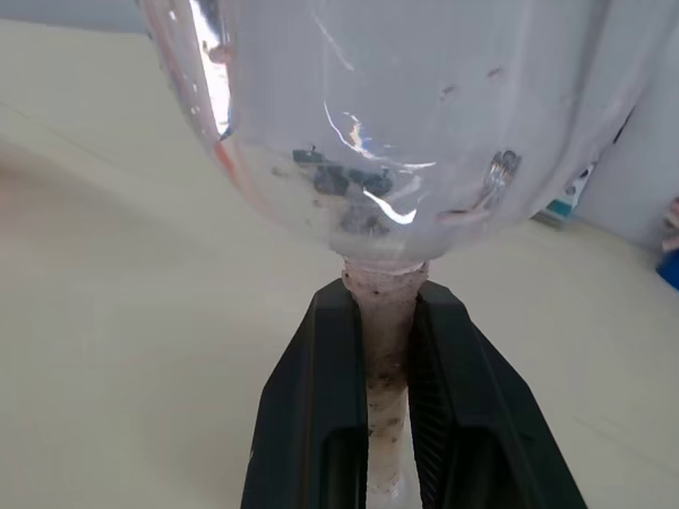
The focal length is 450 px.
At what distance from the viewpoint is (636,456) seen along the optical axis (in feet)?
0.617

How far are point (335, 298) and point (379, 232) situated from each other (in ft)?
0.059

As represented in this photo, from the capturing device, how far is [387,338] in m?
0.079

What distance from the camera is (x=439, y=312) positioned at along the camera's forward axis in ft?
0.252

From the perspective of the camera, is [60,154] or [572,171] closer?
[572,171]

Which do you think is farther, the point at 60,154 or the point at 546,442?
the point at 60,154

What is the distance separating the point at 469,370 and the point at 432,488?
0.019 meters

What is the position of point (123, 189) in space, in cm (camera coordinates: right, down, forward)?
(-12.6, -3.8, 25.7)

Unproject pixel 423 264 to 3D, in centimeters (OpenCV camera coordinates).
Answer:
(1.5, 0.2, 7.8)

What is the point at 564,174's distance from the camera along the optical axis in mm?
72

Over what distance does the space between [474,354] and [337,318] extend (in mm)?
22

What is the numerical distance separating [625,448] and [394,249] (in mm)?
186

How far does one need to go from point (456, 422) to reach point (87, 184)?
0.255 metres

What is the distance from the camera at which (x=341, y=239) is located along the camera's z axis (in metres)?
0.068

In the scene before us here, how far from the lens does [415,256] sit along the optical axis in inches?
2.70

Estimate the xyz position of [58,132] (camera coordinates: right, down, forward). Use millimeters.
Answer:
(-194, -84, 300)

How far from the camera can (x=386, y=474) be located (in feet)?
0.323

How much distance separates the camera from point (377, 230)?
66 millimetres

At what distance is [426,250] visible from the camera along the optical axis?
0.068m
